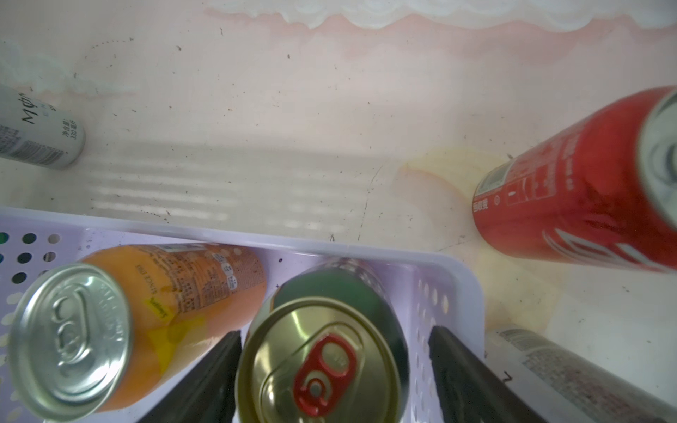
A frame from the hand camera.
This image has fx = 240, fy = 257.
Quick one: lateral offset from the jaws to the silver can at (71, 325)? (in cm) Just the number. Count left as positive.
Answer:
+10.4
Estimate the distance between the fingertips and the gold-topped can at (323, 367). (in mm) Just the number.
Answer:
19
